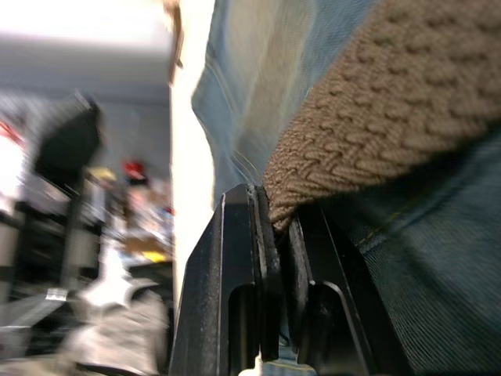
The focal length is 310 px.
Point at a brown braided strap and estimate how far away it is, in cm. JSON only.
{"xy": [355, 117], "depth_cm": 6.1}
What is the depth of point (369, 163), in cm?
6.2
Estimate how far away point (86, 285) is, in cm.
14.5
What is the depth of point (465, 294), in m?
0.062
